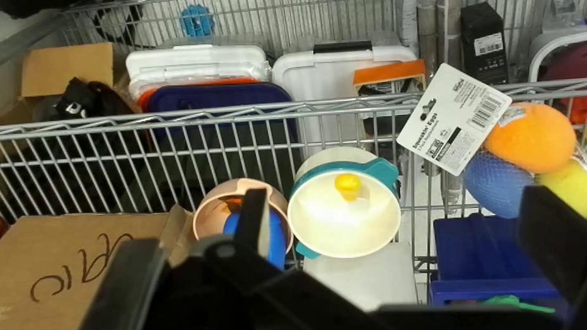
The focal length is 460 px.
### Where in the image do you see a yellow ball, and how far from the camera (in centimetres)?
[347, 184], 47.7 cm

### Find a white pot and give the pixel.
[345, 234]

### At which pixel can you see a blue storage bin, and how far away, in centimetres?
[472, 251], 49.8 cm

